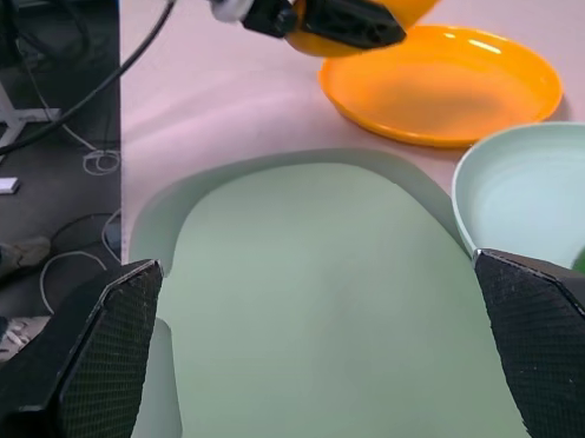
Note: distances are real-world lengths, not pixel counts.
> For the log: distance between the spot at pixel (104, 391) and the spot at pixel (495, 263)? Reply in plain English.
Between the spot at pixel (104, 391) and the spot at pixel (495, 263), the distance is 0.077 m.
> Between the spot at pixel (336, 430) and the spot at pixel (482, 206), which is further from where the shot was taken? Reply in plain English.
When the spot at pixel (482, 206) and the spot at pixel (336, 430) are compared by camera distance, the farther is the spot at pixel (482, 206).
> I'm trying to tell which is farther from the camera, the spot at pixel (87, 378) or the spot at pixel (344, 207). Reply in plain English.
As for the spot at pixel (87, 378) and the spot at pixel (344, 207), the farther away is the spot at pixel (344, 207).
> From where this photo was taken, how far away is the spot at pixel (495, 263)? Reply in plain English.
Seen from the camera, the spot at pixel (495, 263) lies at a depth of 0.096 m.
> What's the range from the camera to the spot at pixel (330, 338)? Reply in plain English.
From the lens, the spot at pixel (330, 338) is about 0.235 m away.
> What's the depth to the spot at pixel (104, 391)? Reply in plain English.
From the viewpoint of this photo, the spot at pixel (104, 391) is 0.067 m away.
